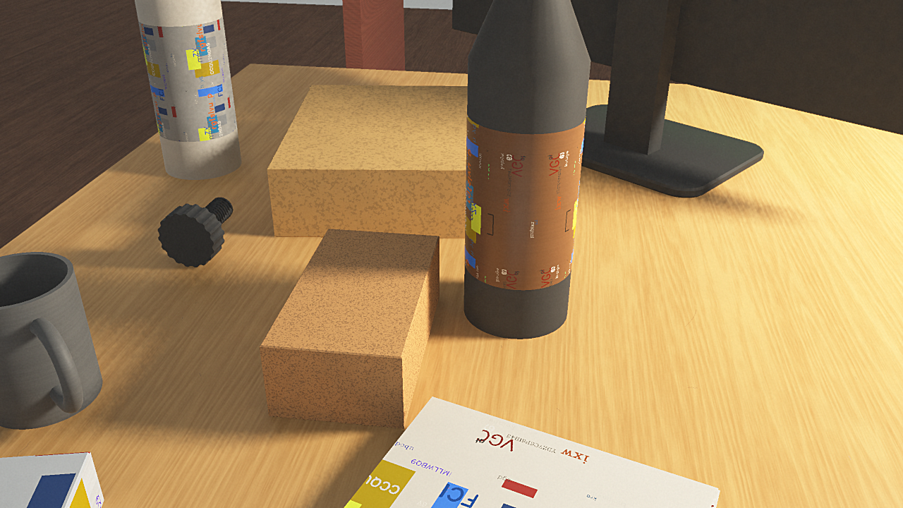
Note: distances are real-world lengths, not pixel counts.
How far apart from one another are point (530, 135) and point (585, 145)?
38.5 centimetres

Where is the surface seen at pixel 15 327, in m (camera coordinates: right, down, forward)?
(-0.239, 0.040, 0.433)

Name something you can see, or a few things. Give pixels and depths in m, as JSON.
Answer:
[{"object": "box", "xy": [372, 162], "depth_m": 0.659}, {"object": "bolt", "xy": [195, 231], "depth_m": 0.614}]

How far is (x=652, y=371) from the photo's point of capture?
517 millimetres

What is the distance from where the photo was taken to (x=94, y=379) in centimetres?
48.8

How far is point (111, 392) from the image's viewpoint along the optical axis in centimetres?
49.4

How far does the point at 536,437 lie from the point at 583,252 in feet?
0.841

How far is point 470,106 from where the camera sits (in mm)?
495

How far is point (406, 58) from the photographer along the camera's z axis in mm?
3891

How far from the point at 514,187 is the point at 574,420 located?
5.78 inches

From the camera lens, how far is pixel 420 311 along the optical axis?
0.499 metres

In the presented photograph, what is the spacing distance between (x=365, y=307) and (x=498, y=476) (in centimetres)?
13.8

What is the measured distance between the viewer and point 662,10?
2.478 feet

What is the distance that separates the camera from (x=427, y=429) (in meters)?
0.437

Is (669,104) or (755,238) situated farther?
(669,104)

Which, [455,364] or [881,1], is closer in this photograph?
[455,364]

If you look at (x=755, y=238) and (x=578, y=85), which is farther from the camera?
(x=755, y=238)

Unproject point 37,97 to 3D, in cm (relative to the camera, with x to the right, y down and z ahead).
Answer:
(-174.2, -66.0, 331.9)
